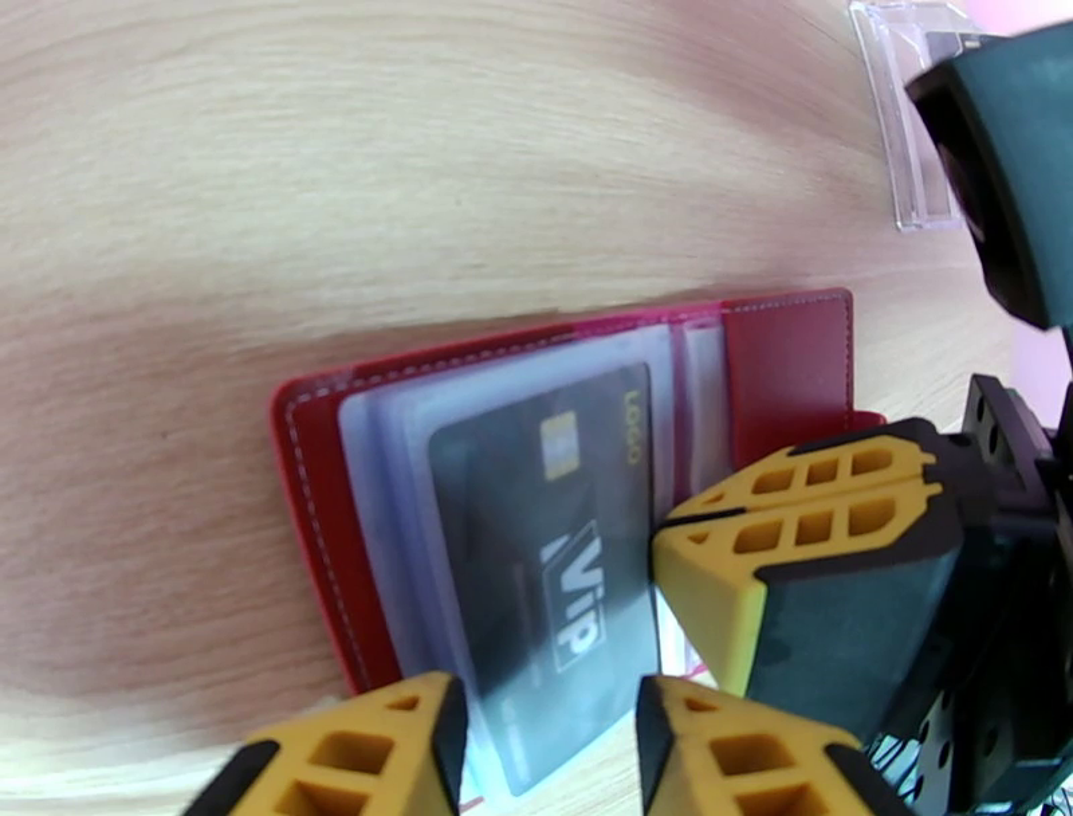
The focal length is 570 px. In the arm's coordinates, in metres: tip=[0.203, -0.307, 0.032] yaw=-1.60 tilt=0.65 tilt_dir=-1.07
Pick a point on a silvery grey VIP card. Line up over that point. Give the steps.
Silvery grey VIP card: pixel (537, 537)
Where the gripper would land: (513, 660)
Error right in the image: about 0.006 m
Error up in the image: about 0.024 m
Image right, in the arm's axes = (cos(yaw), sin(yaw)) = (cos(-1.60), sin(-1.60)) = (-0.029, -1.000)
Image up, in the arm's axes = (-sin(yaw), cos(yaw)) = (1.000, -0.029)
Move = error right * image right + error up * image up = 0.006 * (-0.029, -1.000) + 0.024 * (1.000, -0.029) = (0.024, -0.007) m
Goal = tip + move = (0.203, -0.307) + (0.024, -0.007) = (0.227, -0.314) m
Length of the move = sqrt(0.024^2 + (-0.007)^2) = 0.025 m
Lined up before the move (within 0.02 m)? 0.025 >= 0.02, so no
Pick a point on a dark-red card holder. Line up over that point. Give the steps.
Dark-red card holder: pixel (785, 363)
Where the gripper would land: (513, 660)
Error right in the image: about 0.086 m
Error up in the image: about 0.055 m
Image right, in the arm's axes = (cos(yaw), sin(yaw)) = (cos(-1.60), sin(-1.60)) = (-0.029, -1.000)
Image up, in the arm's axes = (-sin(yaw), cos(yaw)) = (1.000, -0.029)
Move = error right * image right + error up * image up = 0.086 * (-0.029, -1.000) + 0.055 * (1.000, -0.029) = (0.053, -0.088) m
Goal = tip + move = (0.203, -0.307) + (0.053, -0.088) = (0.256, -0.395) m
Length of the move = sqrt(0.053^2 + (-0.088)^2) = 0.103 m
Lined up before the move (within 0.02 m)? 0.103 >= 0.02, so no
